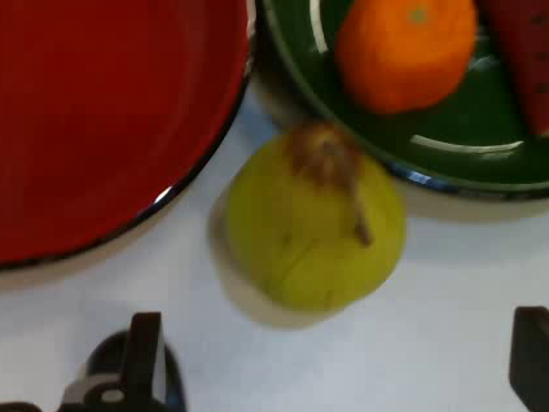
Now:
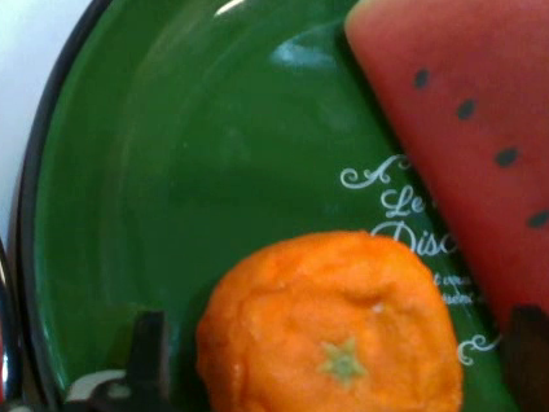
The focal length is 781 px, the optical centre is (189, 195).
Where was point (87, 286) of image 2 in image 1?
[286, 1]
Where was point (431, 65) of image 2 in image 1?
out of view
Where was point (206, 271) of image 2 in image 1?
[343, 13]
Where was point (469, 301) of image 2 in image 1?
[486, 40]
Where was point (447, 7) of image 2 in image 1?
out of view
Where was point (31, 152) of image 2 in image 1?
out of view
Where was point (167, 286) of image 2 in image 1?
[322, 18]
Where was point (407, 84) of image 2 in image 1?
out of view
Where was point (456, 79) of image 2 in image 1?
out of view
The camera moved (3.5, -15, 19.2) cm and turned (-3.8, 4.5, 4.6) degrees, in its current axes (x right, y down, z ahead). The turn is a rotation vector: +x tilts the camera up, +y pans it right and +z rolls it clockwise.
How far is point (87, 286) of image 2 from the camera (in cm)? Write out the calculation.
In image 1: (286, 1)
Lens distortion: small
Corrected for the turn = (286, 1) rotated by (3.8, -4.5, -4.6) degrees = (207, -58)
Disparity in y = -58 - 286 = -344 px
Pixels from centre = -58 - 195 = -253 px
Depth = (focal length · move down - pixels from centre · move ahead) / disparity = (781 · (-15) - (-253) · 19.2) / (-344) = (-11715 - (-4857.6)) / (-344) = -6857.4 / (-344) = 19.9 cm
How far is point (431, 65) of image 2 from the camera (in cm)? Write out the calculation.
In image 1: out of view, so can't triangulate
Estimated depth ≈ 21.8 cm
